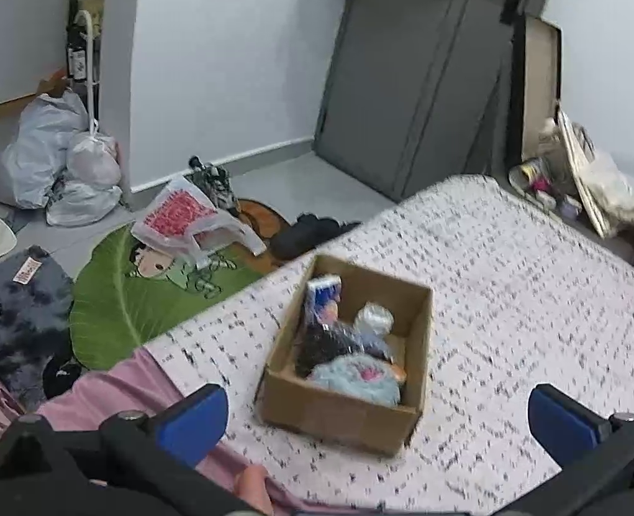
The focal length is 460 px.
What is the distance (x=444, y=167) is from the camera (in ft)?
5.388

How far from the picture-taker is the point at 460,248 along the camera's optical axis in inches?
30.65

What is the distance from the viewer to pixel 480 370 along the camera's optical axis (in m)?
0.566

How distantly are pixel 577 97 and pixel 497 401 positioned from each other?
3.693 feet

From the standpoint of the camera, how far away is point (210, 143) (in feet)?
5.261

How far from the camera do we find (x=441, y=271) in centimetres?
72.3

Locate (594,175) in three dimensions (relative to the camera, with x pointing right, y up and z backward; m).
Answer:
(0.708, 0.224, -1.027)

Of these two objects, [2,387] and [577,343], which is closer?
[577,343]

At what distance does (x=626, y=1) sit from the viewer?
0.979 meters

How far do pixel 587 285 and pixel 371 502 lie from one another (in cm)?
61.4

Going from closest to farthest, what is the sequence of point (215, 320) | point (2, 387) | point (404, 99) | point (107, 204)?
1. point (215, 320)
2. point (2, 387)
3. point (107, 204)
4. point (404, 99)

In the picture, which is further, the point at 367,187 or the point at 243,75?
the point at 367,187

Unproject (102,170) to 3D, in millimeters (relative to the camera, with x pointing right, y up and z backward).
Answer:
(-678, 274, -1327)

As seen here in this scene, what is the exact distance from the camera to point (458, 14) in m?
1.379

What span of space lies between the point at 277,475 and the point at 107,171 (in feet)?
3.986

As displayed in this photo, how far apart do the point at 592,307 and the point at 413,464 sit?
480 millimetres

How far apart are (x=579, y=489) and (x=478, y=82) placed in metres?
1.589

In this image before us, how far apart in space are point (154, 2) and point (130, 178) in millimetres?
566

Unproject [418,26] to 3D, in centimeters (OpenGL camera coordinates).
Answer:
(34.3, 84.2, -149.6)

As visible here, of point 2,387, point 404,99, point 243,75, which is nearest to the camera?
point 2,387

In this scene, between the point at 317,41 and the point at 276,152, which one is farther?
the point at 276,152

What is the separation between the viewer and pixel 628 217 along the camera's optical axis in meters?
0.976

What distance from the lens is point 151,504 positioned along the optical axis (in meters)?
0.061
